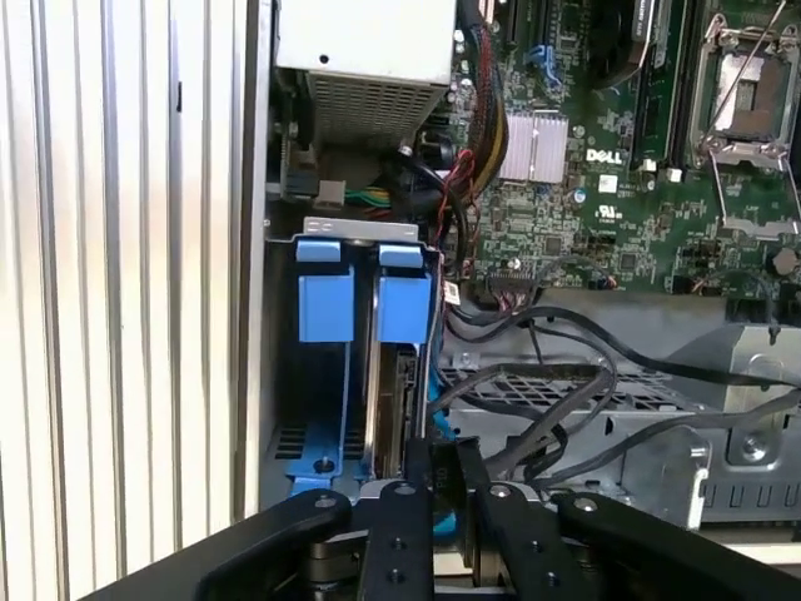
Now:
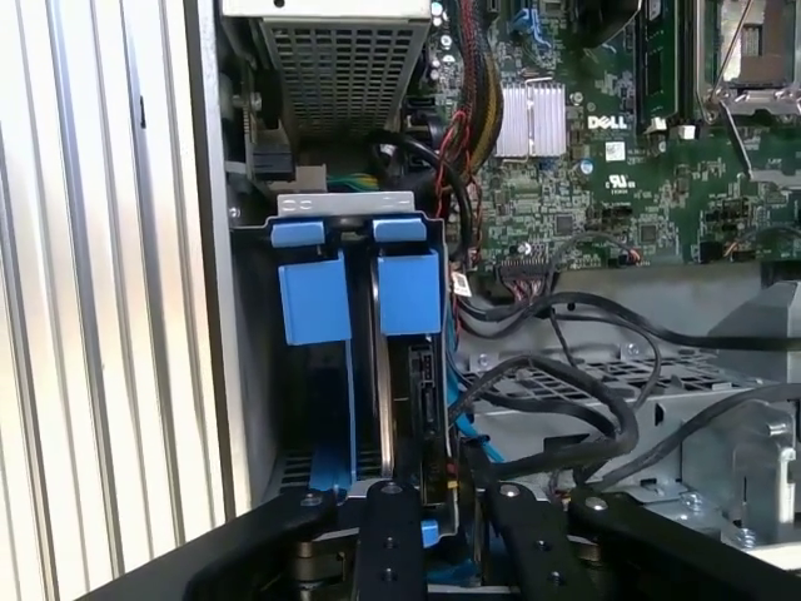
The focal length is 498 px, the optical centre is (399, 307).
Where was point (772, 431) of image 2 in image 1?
[693, 453]
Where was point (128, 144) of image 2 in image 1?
[164, 128]
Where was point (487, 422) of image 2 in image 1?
[459, 417]
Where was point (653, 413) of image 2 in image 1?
[605, 425]
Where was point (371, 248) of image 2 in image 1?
[375, 261]
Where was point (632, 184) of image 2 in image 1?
[620, 215]
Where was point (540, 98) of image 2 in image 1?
[545, 128]
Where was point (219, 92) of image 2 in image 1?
[267, 126]
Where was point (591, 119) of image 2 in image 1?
[590, 152]
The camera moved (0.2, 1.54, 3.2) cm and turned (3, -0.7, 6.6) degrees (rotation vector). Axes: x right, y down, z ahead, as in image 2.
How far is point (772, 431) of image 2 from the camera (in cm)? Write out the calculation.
Match in image 1: (693, 453)
Lens distortion: small
Without the rotation = (693, 453) rotated by (-3, 0.7, -6.6) degrees = (723, 447)
Shift in x = 723 - 772 = -49 px
Pixels from centre = 723 - 399 = 324 px
Depth = (focal length · move right - pixels from centre · move ahead) / shift = (498 · 0.2 - 324 · 3.2) / (-49) = (99.6 - 1036.8) / (-49) = -937.2 / (-49) = 19.1 cm
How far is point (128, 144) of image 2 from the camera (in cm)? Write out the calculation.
Match in image 1: (164, 128)
Lens distortion: small
Without the rotation = (164, 128) rotated by (-3, 0.7, -6.6) degrees = (158, 185)
Shift in y = 185 - 144 = 41 px
Pixels from centre = 185 - 307 = -122 px
Depth = (focal length · move down - pixels from centre · move ahead) / shift = (498 · 1.54 - (-122) · 3.2) / 41 = (766.92 - (-390.4)) / 41 = 1157.32 / 41 = 28.2 cm
